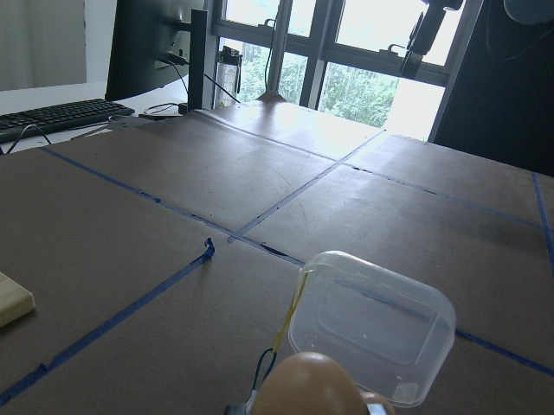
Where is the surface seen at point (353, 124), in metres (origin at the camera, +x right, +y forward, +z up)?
(0.227, 1.199, 0.256)

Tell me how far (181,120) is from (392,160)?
50.1cm

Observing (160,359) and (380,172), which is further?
(380,172)

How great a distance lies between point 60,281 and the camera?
398 millimetres

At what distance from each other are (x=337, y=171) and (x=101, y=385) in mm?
605

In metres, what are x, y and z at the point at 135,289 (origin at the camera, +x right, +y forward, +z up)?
(-0.143, 0.406, -0.080)

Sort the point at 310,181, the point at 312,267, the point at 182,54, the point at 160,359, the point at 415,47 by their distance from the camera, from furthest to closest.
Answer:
the point at 182,54
the point at 310,181
the point at 415,47
the point at 160,359
the point at 312,267

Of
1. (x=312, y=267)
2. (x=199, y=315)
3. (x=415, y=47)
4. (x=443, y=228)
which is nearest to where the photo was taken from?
(x=312, y=267)

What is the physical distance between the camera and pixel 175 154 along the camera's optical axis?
0.750 meters

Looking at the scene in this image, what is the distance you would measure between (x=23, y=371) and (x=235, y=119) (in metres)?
0.809

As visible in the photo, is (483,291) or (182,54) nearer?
(483,291)

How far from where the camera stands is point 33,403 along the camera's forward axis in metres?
0.283

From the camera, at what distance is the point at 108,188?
1.941ft

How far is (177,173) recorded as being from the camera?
26.58 inches

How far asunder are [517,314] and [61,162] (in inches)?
26.80

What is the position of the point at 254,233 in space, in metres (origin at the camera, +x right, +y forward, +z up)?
(-0.030, 0.543, -0.031)

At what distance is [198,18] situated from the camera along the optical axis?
39.88 inches

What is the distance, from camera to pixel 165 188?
61.9 centimetres

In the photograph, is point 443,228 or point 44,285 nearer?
point 44,285

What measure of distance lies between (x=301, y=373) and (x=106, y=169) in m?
0.581

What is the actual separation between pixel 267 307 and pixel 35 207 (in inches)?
13.01

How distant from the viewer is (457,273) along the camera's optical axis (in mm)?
535

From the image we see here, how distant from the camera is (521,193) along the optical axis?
2.868 ft
